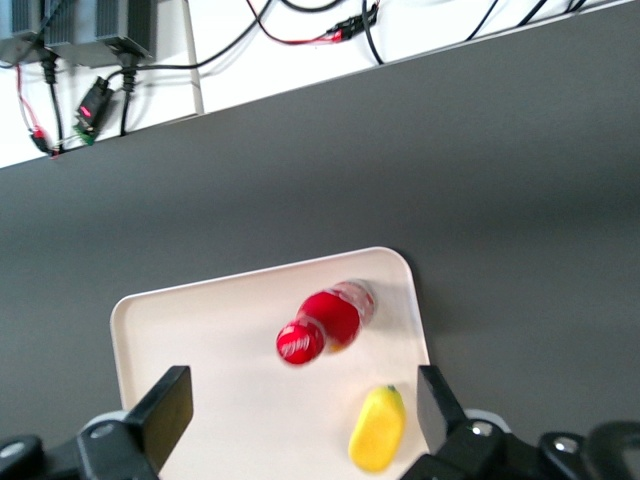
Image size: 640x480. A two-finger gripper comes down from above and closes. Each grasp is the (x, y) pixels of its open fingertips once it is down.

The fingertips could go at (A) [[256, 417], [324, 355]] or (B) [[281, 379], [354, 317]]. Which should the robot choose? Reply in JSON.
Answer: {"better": "B", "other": "finger_hits_object"}

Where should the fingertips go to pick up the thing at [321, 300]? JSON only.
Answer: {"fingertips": [[271, 310], [350, 352]]}

